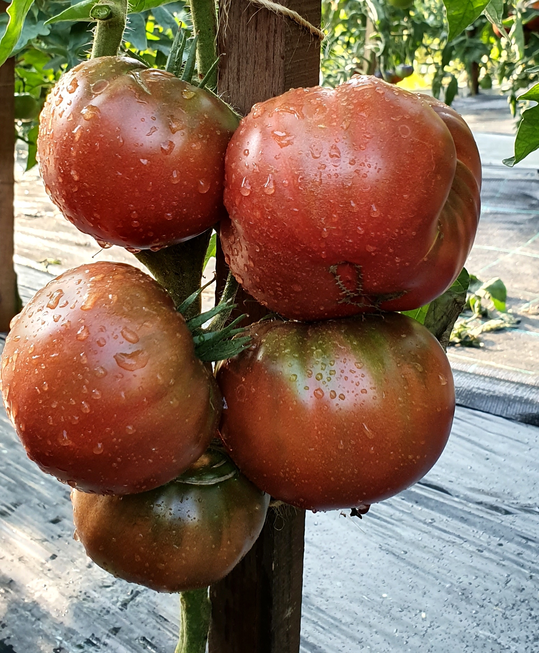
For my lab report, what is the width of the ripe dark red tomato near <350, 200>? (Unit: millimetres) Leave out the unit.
100
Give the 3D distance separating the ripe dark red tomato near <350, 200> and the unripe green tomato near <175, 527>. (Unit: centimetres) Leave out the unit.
16.3
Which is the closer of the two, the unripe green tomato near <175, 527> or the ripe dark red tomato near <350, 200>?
ripe dark red tomato
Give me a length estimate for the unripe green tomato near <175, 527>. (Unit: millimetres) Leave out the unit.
81
